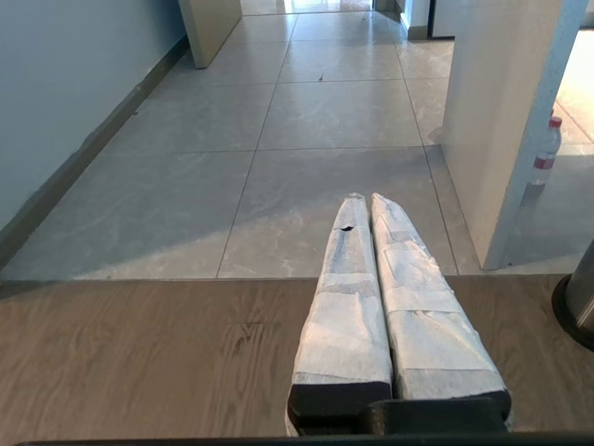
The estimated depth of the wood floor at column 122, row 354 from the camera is 35.7 inches.
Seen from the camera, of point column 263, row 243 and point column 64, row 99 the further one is point column 64, row 99.
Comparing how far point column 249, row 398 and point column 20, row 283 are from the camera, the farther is point column 20, row 283.
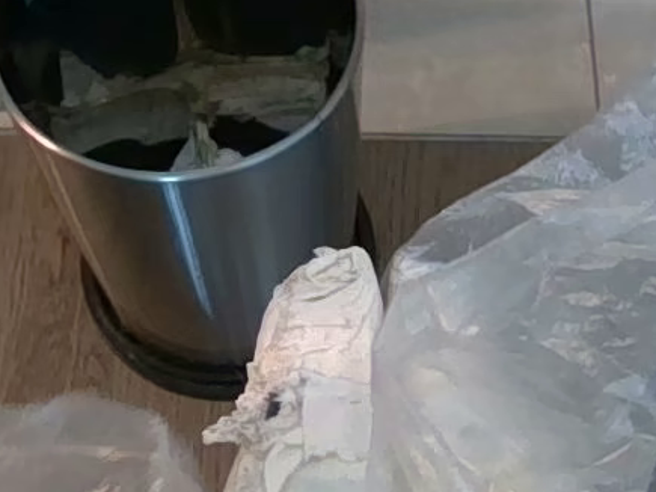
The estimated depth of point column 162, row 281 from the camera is 23.0 inches.
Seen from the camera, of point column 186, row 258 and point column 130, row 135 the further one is point column 130, row 135.
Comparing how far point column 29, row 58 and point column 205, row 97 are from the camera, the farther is point column 205, row 97.
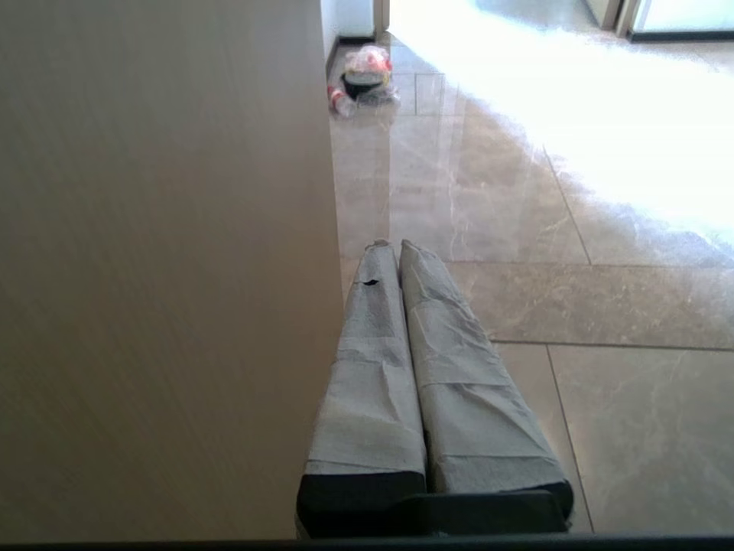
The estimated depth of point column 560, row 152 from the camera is 62.4 inches.
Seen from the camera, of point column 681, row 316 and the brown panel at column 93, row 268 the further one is point column 681, row 316.
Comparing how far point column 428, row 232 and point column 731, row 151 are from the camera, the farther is point column 731, row 151.
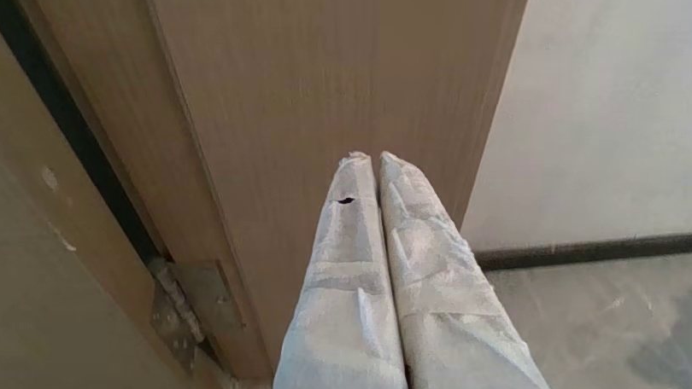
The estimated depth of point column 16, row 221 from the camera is 11.7 inches.
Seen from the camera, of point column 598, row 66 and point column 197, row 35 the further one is point column 598, row 66.
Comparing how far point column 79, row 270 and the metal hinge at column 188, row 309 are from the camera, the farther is the metal hinge at column 188, row 309.
